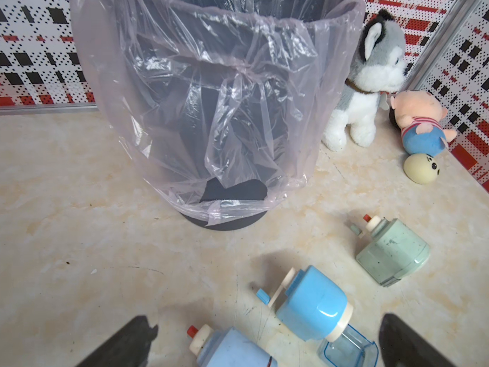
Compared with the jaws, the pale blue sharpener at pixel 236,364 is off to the left.
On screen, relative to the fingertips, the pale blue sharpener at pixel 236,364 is lower.
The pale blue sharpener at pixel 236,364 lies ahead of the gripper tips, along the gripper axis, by 62 millimetres.
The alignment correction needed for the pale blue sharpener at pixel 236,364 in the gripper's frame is 24 millimetres to the left and 135 millimetres down.
